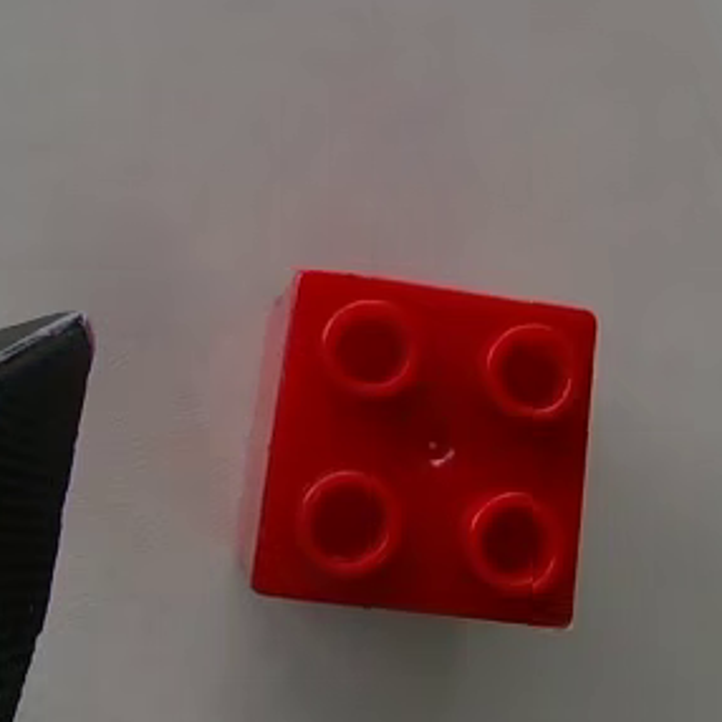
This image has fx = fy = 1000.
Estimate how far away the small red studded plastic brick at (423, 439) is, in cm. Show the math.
Actual span ≈ 3.3 cm
Edges: (404, 610), (440, 289)
Apparent span = √((440 - 404)² + (610 - 289)²) = 323 px
Distance = focal length · actual span / apparent span = 1000 · 3.3 / 323 = 10.2 cm
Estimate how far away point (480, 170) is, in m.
0.137
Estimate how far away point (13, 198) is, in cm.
12.3
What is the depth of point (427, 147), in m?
0.136
